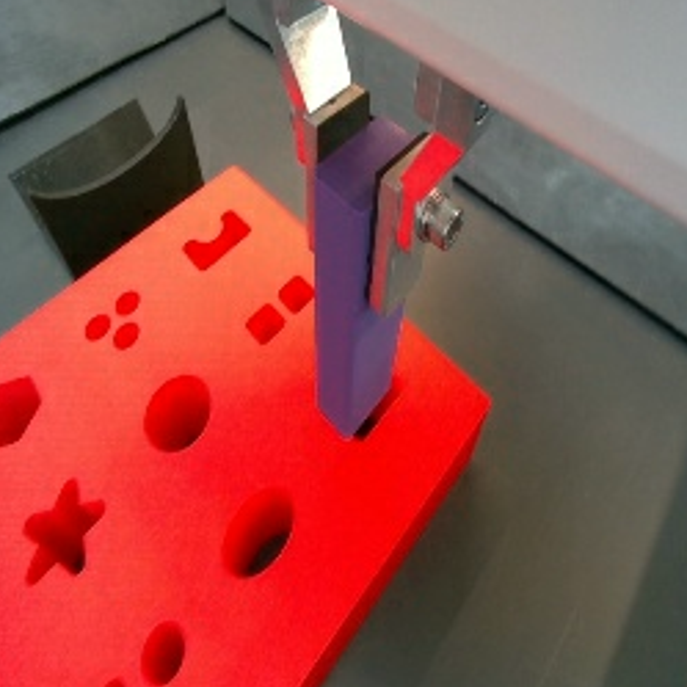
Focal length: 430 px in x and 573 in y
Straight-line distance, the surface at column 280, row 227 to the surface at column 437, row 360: 5.0 inches.
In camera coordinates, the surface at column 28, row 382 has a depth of 9.5 inches.
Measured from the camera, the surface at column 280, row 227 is 11.6 inches away.
